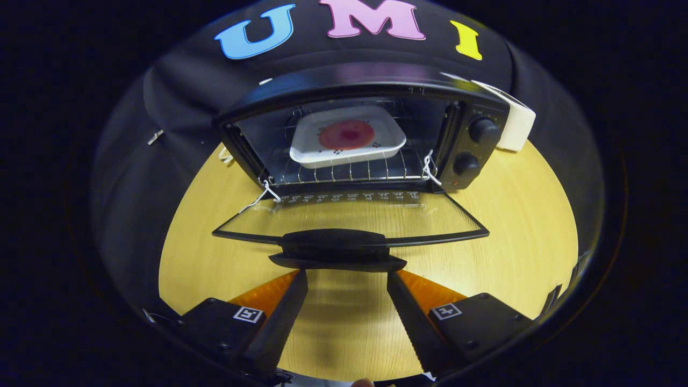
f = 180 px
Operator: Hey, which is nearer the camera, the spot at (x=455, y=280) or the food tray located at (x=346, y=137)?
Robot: The spot at (x=455, y=280).
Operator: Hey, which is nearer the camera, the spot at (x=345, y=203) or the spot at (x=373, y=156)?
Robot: The spot at (x=373, y=156).
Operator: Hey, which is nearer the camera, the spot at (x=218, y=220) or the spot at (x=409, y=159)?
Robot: The spot at (x=409, y=159).
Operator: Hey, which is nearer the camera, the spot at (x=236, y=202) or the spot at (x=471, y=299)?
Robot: The spot at (x=471, y=299).
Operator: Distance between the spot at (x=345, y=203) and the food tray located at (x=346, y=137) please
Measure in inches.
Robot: 4.4 in.
